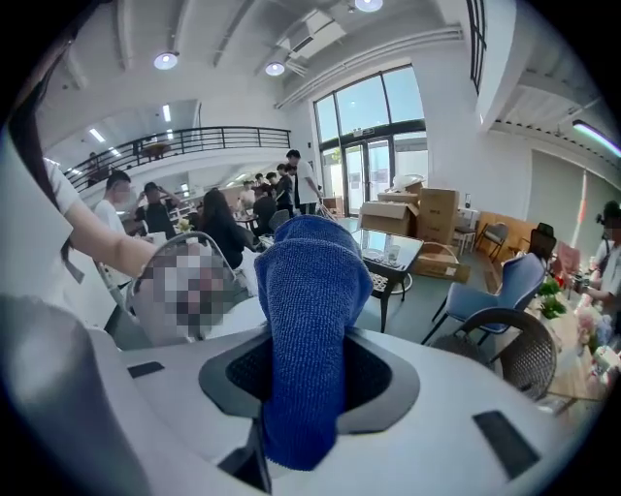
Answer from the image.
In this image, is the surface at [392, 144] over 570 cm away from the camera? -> No
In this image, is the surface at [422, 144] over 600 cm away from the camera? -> No
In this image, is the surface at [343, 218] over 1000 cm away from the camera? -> No
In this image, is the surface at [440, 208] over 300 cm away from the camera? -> No
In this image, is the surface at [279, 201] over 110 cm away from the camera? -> Yes
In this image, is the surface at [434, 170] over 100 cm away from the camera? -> Yes
